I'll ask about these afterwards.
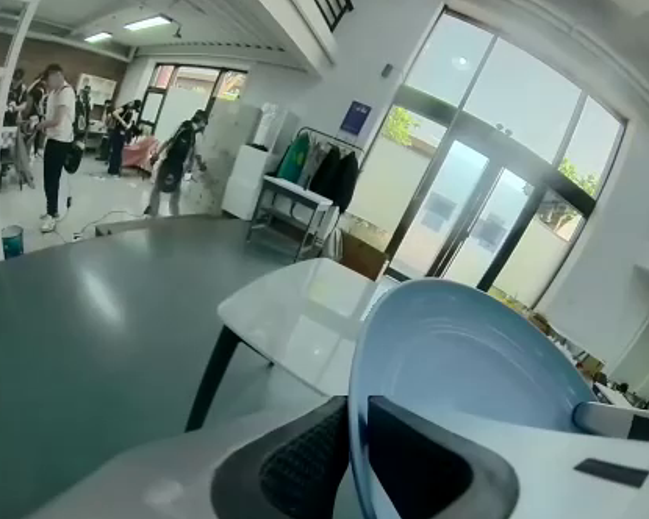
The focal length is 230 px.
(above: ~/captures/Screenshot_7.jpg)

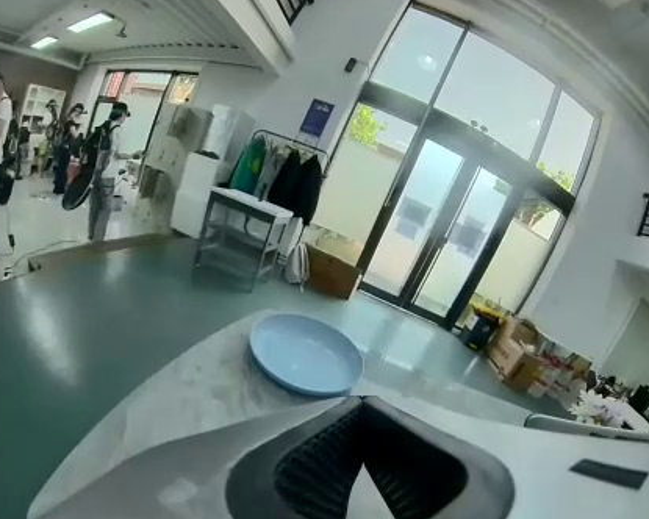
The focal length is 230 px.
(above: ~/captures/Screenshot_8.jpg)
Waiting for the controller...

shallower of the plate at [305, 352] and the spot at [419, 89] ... The plate at [305, 352].
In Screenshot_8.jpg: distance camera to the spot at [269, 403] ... 1.1 ft.
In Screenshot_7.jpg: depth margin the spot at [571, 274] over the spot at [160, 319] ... 3.3 ft.
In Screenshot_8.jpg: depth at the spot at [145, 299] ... 4.7 ft.
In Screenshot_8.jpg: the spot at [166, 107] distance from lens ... 8.4 ft.
